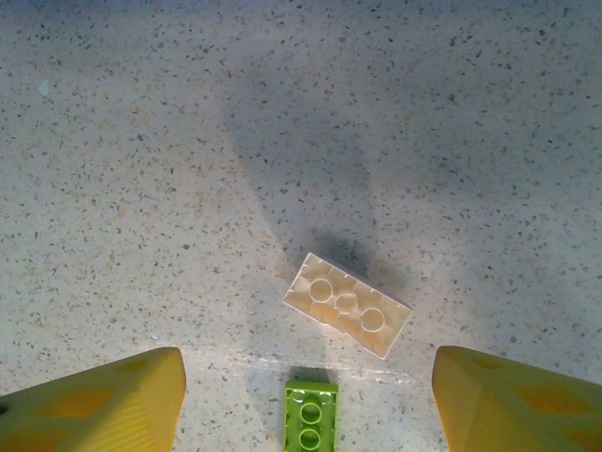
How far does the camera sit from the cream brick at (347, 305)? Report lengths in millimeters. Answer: 201
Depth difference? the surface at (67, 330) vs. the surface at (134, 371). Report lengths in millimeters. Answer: 166
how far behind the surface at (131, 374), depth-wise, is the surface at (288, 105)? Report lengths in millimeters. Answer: 144
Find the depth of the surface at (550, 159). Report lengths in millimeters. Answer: 205
